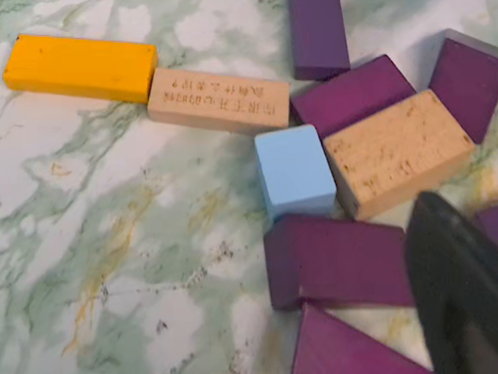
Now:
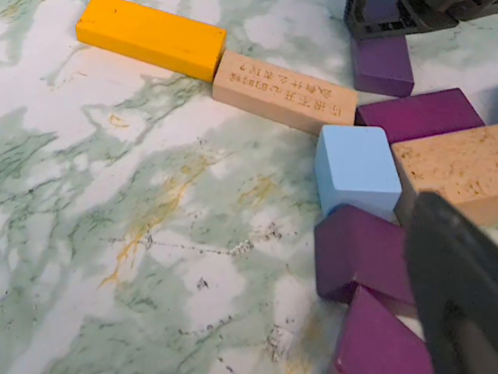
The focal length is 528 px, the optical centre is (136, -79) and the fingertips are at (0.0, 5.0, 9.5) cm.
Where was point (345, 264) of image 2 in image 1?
[293, 278]
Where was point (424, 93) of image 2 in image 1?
[355, 67]
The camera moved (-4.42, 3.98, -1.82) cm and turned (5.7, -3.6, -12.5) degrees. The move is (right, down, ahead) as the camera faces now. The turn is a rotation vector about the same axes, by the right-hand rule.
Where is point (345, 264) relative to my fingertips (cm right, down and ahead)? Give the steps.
In image 1: (293, 278)
Lens distortion: small
Without the rotation = (293, 278) rotated by (-5.7, 3.6, 12.5) degrees = (248, 400)
Shift in y = 400 - 264 = 136 px
Pixels from centre = 400 - (-79) = 479 px
Depth = (focal length · move down - pixels from centre · move ahead) / shift = (528 · 3.98 - 479 · (-1.82)) / 136 = (2101.44 - (-871.78)) / 136 = 2973.22 / 136 = 21.9 cm
Right of the camera ≈ 8.6 cm
Down from the camera ≈ 13.4 cm
From the fingertips = (right, down, depth) - fingertips = (8.6, 13.4, 21.9) - (0.0, 5.0, 9.5) = (8.6, 8.4, 12.4) cm
Is that point where the fingertips would close? no
